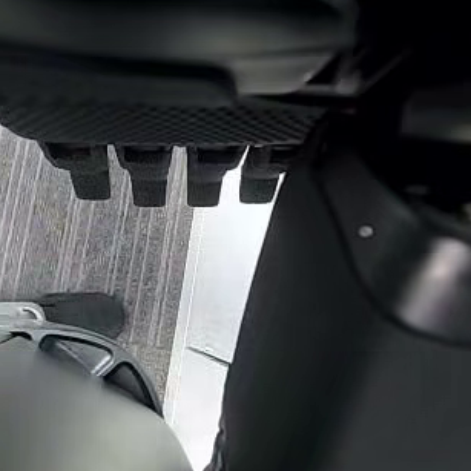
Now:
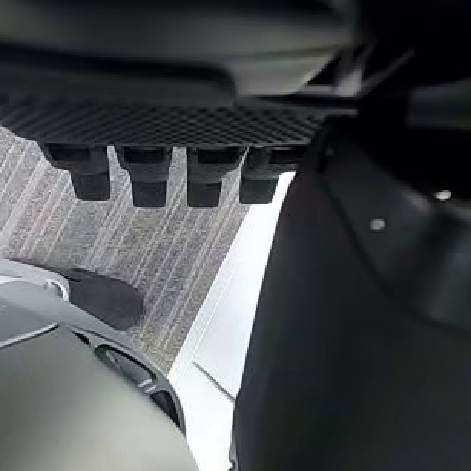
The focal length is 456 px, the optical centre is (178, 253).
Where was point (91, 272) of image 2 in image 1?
[63, 293]
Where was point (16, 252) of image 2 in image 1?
out of view
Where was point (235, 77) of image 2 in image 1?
on the gripper
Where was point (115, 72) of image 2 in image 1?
on the gripper
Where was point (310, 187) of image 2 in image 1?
on the gripper
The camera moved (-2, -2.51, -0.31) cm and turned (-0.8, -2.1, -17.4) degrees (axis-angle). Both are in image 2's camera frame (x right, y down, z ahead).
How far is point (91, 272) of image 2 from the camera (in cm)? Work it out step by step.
Same point in image 1: (63, 293)
Lens distortion: small
With the camera's turn undone = (63, 293) rotated by (0.8, 2.1, 17.4) degrees = (75, 253)
Shift in y = 253 - 272 = -19 px
Pixels from centre = 253 - 253 = 0 px
Depth = (focal length · move down - pixels from centre · move ahead) / shift = (456 · (-2.51) - 0 · (-0.31)) / (-19) = (-1144.56 - 0) / (-19) = -1144.56 / (-19) = 60.2 cm
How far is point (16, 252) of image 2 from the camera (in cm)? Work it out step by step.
Same point in image 1: out of view, so can't triangulate
Depth by eye ≈ 60.5 cm
